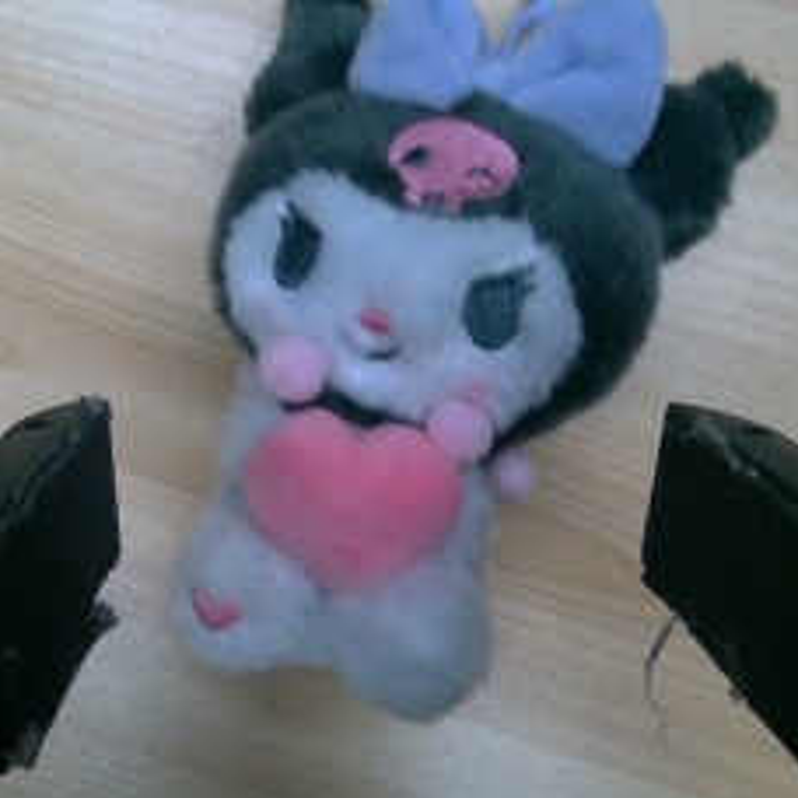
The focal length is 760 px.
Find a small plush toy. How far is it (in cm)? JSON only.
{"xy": [383, 400], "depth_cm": 11.3}
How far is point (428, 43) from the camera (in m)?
0.117
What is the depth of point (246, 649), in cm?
11.6
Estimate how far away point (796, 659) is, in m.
0.070
